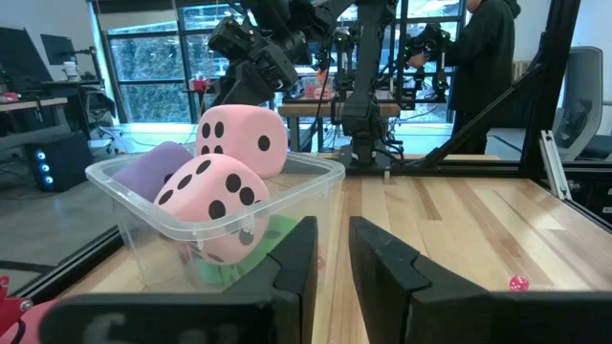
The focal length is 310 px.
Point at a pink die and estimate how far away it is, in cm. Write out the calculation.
Location: (241, 129)
Opposite edges: (202, 119), (285, 151)
Size in the image = √((285 - 202)² + (151 - 119)²) = 89 px
Physical size ≈ 9.9 cm
Distance = focal length · physical size / size in the image = 310 · 9.9 / 89 = 34.5 cm
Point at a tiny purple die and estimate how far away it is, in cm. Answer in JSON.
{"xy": [145, 175], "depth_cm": 31.9}
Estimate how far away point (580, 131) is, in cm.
175.4
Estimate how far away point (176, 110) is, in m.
4.980
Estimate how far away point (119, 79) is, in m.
4.924
